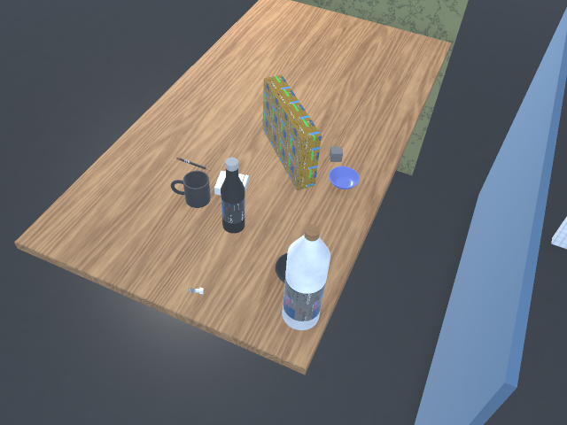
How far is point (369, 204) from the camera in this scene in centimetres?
151.3

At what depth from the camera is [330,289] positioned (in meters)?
1.322

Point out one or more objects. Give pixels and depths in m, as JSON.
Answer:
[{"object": "mug", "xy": [195, 194], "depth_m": 1.433}, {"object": "bowl", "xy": [344, 177], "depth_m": 1.575}, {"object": "bottle", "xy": [233, 198], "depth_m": 1.321}]

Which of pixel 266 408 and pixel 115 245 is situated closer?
pixel 115 245

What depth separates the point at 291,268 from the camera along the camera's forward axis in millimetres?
1092

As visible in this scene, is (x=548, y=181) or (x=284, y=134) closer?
(x=548, y=181)

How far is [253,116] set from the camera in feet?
5.727

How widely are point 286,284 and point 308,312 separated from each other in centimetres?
9.1

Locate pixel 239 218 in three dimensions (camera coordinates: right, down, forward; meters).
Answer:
(-0.113, 0.015, 1.384)

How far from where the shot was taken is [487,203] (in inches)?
81.81

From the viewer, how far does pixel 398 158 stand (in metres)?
1.645

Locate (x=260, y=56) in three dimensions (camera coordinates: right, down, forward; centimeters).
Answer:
(-8.3, -57.3, 197.6)

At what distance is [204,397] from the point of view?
6.122 feet

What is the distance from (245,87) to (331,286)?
2.756 ft

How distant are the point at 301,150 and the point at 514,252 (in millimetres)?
574

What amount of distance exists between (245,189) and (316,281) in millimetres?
503

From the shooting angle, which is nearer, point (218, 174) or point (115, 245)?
point (115, 245)

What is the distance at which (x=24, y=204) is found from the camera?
2.403 m
